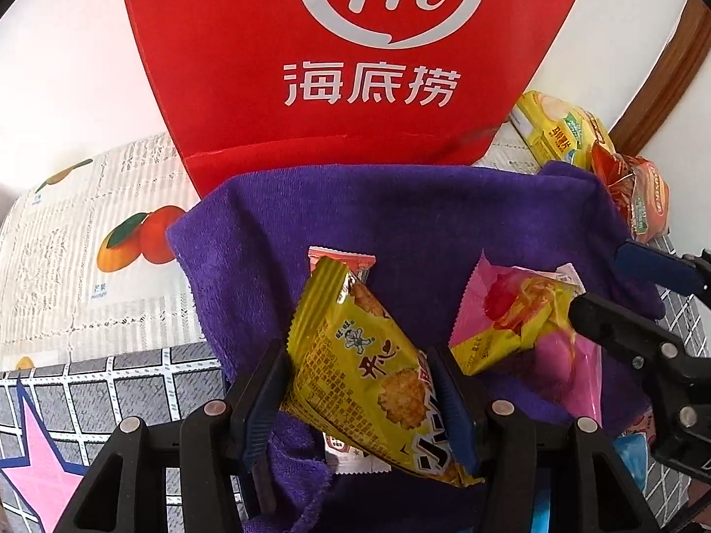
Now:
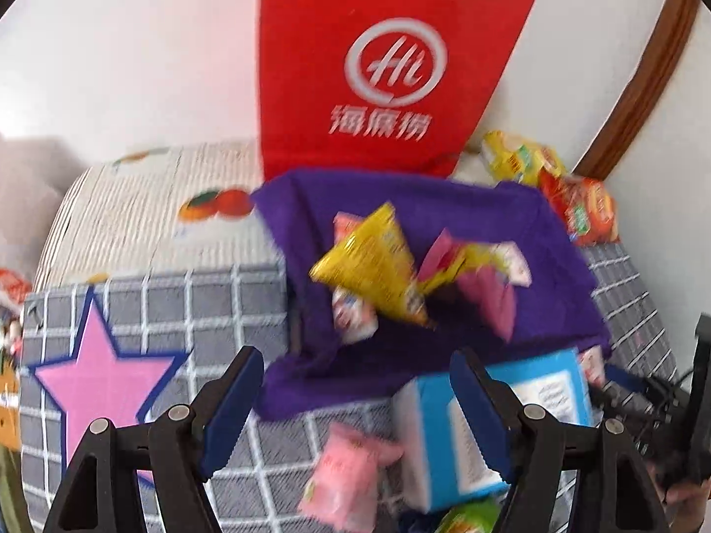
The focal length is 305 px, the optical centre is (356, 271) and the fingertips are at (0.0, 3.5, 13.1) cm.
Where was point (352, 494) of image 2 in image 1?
out of view
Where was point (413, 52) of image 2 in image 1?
out of view
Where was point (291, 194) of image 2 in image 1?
[228, 224]
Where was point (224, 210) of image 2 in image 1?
[150, 247]
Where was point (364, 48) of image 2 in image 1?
out of view
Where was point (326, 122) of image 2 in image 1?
[278, 88]
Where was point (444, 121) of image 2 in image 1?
[482, 76]
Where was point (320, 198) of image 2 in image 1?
[279, 223]
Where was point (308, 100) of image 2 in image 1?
[239, 53]
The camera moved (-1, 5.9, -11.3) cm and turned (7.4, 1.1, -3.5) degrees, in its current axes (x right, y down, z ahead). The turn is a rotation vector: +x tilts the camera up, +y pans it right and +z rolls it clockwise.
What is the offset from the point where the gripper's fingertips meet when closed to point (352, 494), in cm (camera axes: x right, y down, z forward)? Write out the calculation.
Match in image 1: out of view, so can't triangulate
Depth by eye ≈ 15.8 cm
Right of the camera ≈ -0.3 cm
Down from the camera ≈ 14.4 cm
From the fingertips = (right, down, depth) − fingertips = (-0.3, 14.4, 15.8) − (0.0, 3.5, 13.1) = (-0.3, 10.9, 2.7) cm
Would the fingertips close on that exact spot? no
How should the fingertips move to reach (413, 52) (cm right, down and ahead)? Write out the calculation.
Match in image 1: out of view, so can't triangulate
Depth by eye ≈ 19.6 cm
Right of the camera ≈ 4.6 cm
Down from the camera ≈ -17.7 cm
From the fingertips = (right, down, depth) − fingertips = (4.6, -17.7, 19.6) − (0.0, 3.5, 13.1) = (4.6, -21.2, 6.5) cm
Would the fingertips close on that exact spot? no
